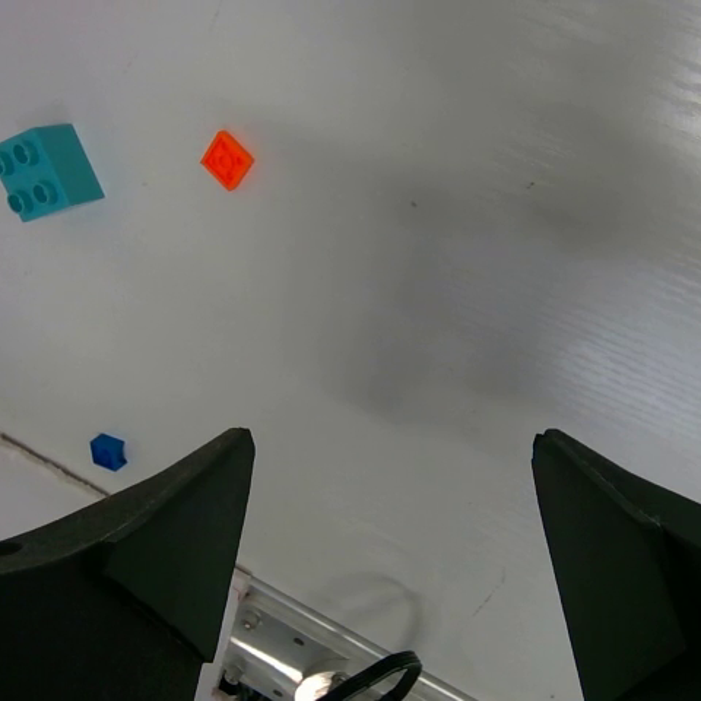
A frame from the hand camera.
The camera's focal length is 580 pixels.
An arrow drawn on the photo from the tiny orange lego @ column 227, row 159 to the tiny blue lego @ column 43, row 167 points which way horizontally, right or left?
[A] right
[B] left
B
If a label said the tiny blue lego @ column 43, row 167 is longer than the tiny orange lego @ column 227, row 159, would the label be inaccurate?
[A] no
[B] yes
A
Suppose the length of the tiny blue lego @ column 43, row 167 minus the length of the tiny orange lego @ column 227, row 159 came out above zero. Must something have gone wrong?
[A] no
[B] yes
A
Which arrow key, right or left, moves a cursor on this image from the tiny orange lego @ column 227, row 159 toward the tiny blue lego @ column 43, row 167?
[A] left
[B] right
A
